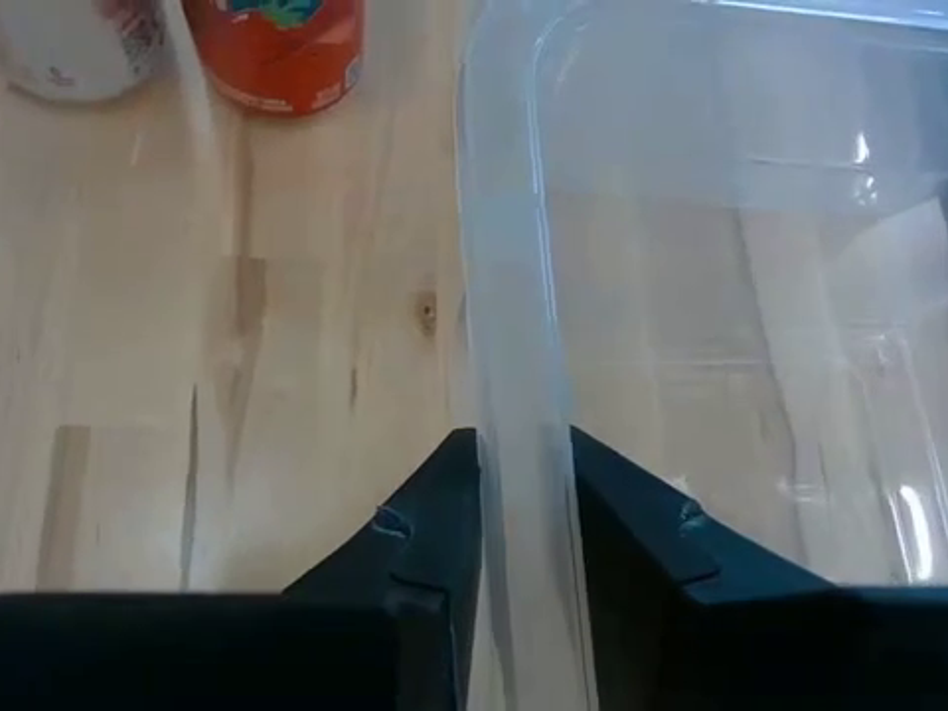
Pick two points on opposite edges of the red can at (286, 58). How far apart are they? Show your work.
Actual span: about 5.8 cm
Edge pixels: (200, 58), (360, 58)
Span in the image = 360 - 200 = 160 px
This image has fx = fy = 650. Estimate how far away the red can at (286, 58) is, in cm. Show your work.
Distance = focal length * actual span / span in the image = 650 * 5.8 / 160 = 23.6 cm
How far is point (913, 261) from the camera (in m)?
0.30
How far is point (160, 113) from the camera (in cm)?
25.4
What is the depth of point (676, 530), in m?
0.07
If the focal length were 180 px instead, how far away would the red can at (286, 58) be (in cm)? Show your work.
Distance = focal length * actual span / span in the image = 180 * 5.8 / 160 = 6.5 cm
